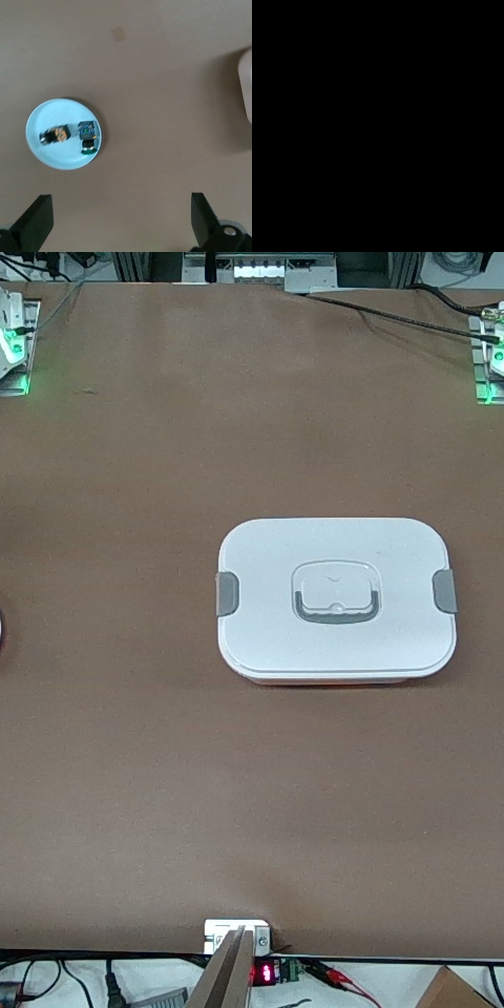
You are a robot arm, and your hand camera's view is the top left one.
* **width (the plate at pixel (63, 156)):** 186 millimeters
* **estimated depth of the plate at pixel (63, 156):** 605 millimeters
